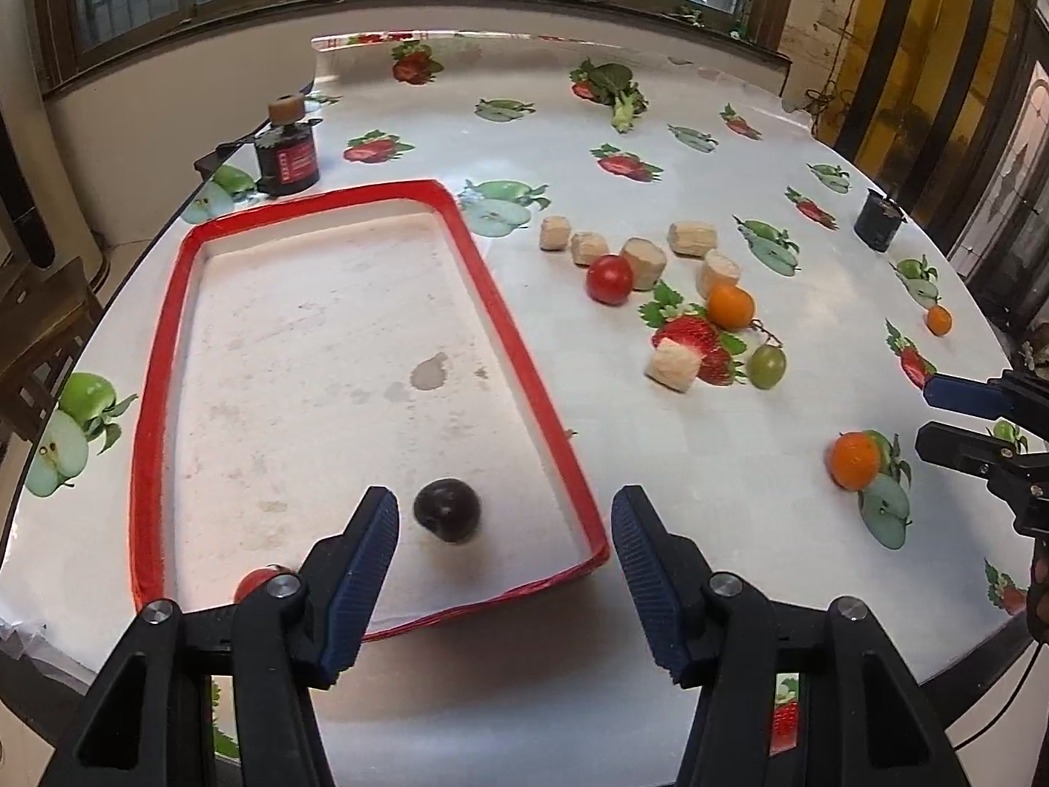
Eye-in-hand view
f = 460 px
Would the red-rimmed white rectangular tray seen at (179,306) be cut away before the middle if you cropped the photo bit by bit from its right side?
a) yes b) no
b) no
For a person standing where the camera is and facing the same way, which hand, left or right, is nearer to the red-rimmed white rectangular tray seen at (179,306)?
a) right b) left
b) left
